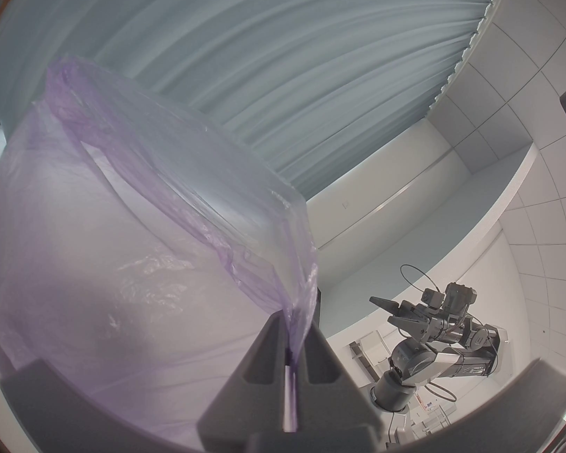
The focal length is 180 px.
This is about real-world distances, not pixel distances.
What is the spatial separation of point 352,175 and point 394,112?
0.877m

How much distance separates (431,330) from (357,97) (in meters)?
1.174

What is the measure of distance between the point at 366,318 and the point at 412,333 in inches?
36.54

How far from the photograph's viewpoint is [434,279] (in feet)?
2.998

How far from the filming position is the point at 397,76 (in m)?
0.809

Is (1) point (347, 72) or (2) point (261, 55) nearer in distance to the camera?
(2) point (261, 55)

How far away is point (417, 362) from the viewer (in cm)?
24.3

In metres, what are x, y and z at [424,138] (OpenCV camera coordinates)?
(1.795, -1.103, 1.769)

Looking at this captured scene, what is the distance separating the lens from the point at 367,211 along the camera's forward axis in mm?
1987

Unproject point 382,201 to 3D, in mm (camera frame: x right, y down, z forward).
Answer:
(1169, -292, 1940)

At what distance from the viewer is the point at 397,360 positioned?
0.949 feet

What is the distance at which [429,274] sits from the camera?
36.49 inches

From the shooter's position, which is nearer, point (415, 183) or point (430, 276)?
point (430, 276)

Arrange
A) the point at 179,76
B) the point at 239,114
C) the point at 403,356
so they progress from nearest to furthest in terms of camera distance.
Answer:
1. the point at 403,356
2. the point at 179,76
3. the point at 239,114

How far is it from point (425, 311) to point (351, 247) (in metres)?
1.845

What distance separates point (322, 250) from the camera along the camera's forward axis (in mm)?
2119

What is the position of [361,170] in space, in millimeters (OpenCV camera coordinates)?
(939, -669, 1989)

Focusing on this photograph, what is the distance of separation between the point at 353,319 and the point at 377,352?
118.4cm

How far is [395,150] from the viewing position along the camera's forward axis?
187.5cm

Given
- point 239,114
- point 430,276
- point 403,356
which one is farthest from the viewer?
point 430,276

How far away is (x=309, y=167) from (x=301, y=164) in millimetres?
160

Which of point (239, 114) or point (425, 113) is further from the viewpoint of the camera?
point (425, 113)

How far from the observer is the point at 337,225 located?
81.47 inches
